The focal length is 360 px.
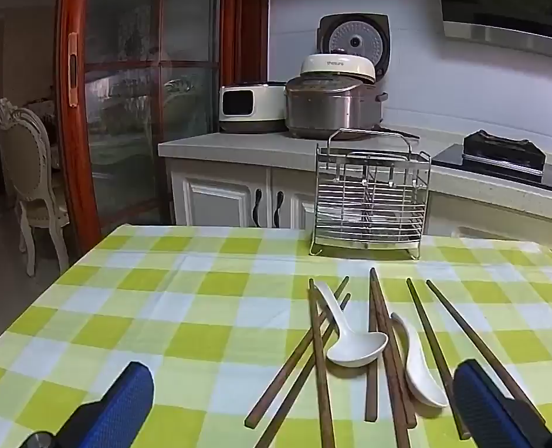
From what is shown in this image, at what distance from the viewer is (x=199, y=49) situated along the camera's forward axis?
4.231 ft

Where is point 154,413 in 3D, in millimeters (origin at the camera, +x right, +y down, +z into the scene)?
(-99, 146, 247)

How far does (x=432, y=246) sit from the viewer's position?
0.543 metres

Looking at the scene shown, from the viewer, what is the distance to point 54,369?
0.285m

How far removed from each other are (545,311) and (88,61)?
122.2cm

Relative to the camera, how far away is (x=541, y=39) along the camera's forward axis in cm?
76.2

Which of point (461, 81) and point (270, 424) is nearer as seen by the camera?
point (270, 424)

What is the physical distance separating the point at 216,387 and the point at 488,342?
276mm

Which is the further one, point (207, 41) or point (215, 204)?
point (207, 41)

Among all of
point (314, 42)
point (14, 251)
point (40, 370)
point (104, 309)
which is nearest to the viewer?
point (40, 370)

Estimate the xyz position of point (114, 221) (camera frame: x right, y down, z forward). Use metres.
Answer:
(-0.544, -0.019, 1.138)

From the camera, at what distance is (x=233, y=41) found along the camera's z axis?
1370mm

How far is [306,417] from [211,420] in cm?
7.3

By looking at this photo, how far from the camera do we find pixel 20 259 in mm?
2313

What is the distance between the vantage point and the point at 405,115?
3.895ft

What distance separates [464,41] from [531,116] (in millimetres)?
330

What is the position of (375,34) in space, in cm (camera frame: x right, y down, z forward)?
(32.5, -66.1, 109.0)

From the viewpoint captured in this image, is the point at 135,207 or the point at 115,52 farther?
the point at 135,207

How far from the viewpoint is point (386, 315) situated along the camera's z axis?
0.360 meters

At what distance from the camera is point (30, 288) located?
1918mm

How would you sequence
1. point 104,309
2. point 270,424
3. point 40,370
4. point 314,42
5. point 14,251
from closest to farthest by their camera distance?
point 270,424 → point 40,370 → point 104,309 → point 314,42 → point 14,251

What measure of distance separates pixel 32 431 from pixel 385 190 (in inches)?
18.75

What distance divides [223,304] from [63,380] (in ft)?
0.647
